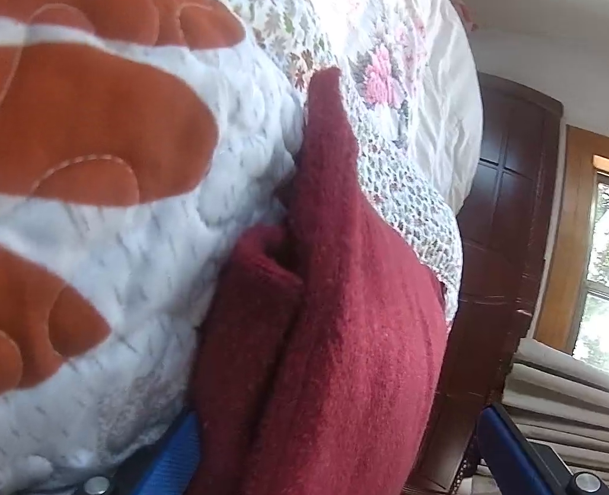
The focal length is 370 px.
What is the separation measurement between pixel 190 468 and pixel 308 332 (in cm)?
5.3

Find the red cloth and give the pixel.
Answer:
(334,377)

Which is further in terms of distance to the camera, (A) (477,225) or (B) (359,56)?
(A) (477,225)

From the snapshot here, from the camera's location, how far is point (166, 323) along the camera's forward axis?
0.264ft

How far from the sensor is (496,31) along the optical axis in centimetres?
147.5

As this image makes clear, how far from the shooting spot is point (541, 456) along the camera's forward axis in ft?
0.219

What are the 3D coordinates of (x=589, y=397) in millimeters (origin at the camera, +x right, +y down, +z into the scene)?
(945, 463, 859)

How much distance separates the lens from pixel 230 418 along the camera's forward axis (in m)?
0.092

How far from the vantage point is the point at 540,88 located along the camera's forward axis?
1.322 metres

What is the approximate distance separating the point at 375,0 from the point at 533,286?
1068mm

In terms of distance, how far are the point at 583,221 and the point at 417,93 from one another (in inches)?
36.97

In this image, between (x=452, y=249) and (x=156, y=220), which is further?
(x=452, y=249)

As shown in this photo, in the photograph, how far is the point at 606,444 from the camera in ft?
2.561

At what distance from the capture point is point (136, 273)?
0.065m

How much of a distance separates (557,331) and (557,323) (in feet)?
0.104

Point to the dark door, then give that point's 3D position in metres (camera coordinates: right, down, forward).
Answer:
(501, 258), at (0.695, 0.019, 1.163)

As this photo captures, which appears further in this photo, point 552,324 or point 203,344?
point 552,324

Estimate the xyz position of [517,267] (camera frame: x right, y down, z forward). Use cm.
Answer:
(75.6, 4.9, 114.4)

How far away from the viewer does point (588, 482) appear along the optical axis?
51mm
